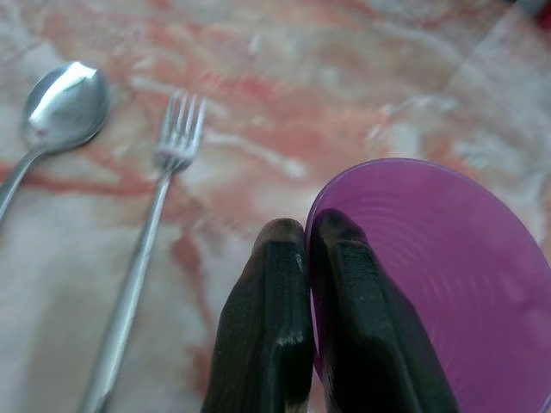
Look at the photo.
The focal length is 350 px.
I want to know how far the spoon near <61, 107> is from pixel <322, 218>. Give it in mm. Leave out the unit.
166

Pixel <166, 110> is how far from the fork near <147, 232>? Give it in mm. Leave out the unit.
95

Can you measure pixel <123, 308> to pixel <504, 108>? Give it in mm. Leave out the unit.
457

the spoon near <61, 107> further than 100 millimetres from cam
yes

